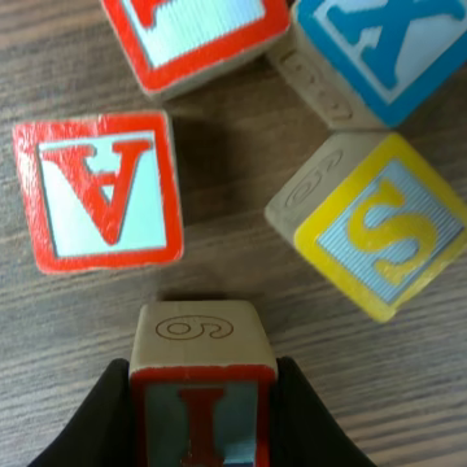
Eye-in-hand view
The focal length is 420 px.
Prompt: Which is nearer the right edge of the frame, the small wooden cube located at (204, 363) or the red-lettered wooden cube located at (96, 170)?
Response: the small wooden cube

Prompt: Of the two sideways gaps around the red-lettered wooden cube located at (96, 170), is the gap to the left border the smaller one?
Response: yes

